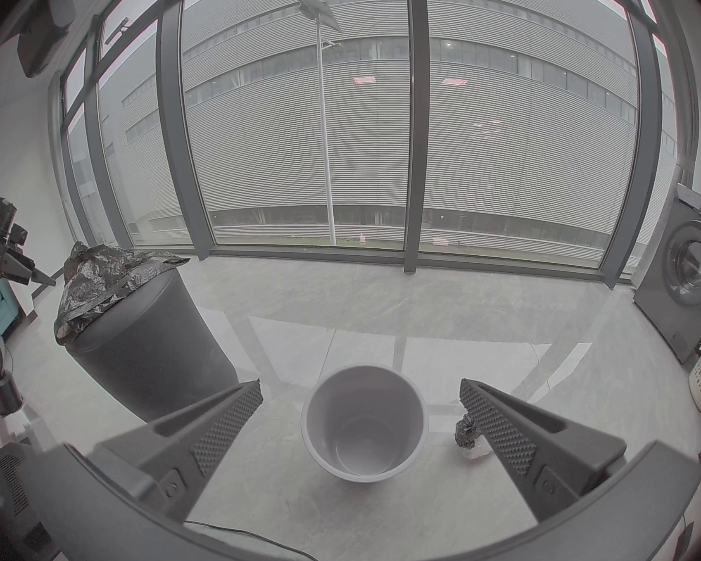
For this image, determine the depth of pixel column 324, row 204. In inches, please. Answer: About 47 inches.
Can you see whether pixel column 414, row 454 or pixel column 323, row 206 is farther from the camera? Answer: The farther one is pixel column 323, row 206.
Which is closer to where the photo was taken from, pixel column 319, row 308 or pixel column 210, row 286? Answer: Should be pixel column 319, row 308.
